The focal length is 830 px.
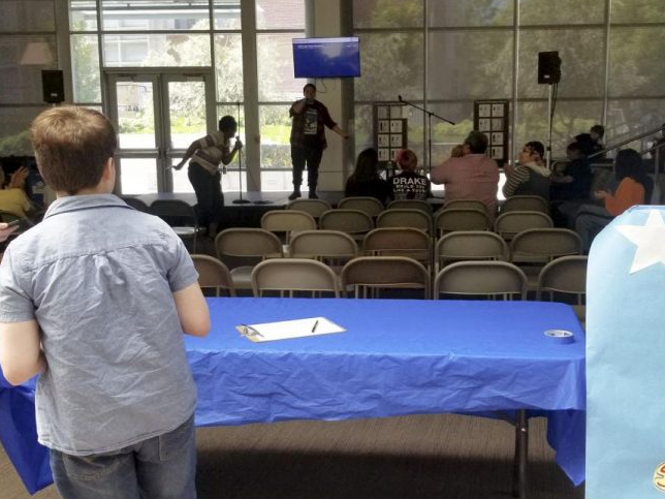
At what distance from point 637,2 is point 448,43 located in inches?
133

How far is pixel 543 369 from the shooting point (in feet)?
7.86

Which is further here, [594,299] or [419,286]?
[419,286]

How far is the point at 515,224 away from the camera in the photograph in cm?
664

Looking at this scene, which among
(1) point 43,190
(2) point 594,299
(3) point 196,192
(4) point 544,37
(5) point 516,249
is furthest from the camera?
(4) point 544,37

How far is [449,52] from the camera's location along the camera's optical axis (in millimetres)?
15212

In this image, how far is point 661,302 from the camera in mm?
2212

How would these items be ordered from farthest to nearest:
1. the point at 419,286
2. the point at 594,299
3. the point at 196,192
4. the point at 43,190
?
the point at 43,190 > the point at 196,192 > the point at 419,286 > the point at 594,299

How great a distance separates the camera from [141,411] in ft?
5.93

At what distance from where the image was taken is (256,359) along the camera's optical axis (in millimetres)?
2576

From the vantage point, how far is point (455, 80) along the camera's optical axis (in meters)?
15.3

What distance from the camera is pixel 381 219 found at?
6664 millimetres

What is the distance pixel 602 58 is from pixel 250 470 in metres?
13.2

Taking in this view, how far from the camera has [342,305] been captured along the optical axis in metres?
3.11

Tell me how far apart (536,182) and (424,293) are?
364cm

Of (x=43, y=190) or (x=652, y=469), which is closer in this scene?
(x=652, y=469)

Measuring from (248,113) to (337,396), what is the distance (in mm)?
13445

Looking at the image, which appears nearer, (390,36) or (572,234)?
(572,234)

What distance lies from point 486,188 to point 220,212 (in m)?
3.46

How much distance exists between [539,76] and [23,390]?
1173cm

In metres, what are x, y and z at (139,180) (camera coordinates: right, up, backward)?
(-3.69, 1.33, -16.16)

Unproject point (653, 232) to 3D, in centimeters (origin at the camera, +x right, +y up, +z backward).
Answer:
(86, 4, -220)

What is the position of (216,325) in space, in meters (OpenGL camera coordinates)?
(-0.40, -0.26, -2.89)
